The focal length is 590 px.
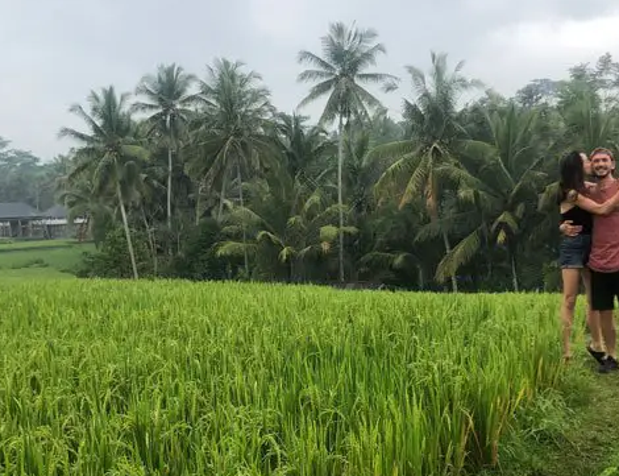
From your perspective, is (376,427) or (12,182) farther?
(12,182)

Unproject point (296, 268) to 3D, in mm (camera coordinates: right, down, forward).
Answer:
(-552, 1216, 24006)

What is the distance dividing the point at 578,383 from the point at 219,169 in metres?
22.7

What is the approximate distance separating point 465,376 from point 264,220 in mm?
19625

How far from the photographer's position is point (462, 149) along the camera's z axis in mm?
21466

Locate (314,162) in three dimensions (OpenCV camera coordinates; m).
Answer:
(0.16, -3.45, 27.39)

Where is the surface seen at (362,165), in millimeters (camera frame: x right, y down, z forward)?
(2146, -3009, 24952)

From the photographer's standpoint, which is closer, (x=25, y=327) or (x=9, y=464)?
(x=9, y=464)

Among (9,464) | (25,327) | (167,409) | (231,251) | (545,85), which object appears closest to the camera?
(9,464)

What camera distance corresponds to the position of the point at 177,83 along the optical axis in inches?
1057

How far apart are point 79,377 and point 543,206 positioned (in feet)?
59.0

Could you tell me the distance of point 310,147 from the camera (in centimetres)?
2662

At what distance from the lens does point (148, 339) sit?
5.19 m

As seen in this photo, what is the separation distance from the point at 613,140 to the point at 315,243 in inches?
406

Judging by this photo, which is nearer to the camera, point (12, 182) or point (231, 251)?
point (231, 251)

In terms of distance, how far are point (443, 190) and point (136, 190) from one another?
13007 mm

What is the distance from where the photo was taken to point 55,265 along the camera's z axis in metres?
32.5

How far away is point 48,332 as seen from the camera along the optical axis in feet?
18.8

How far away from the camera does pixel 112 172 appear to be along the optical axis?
24.2 metres

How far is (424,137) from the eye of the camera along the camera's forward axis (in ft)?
71.5

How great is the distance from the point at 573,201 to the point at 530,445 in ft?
6.29

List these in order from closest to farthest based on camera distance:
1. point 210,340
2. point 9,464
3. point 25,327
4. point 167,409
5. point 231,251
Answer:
point 9,464, point 167,409, point 210,340, point 25,327, point 231,251

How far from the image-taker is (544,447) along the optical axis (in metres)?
3.30
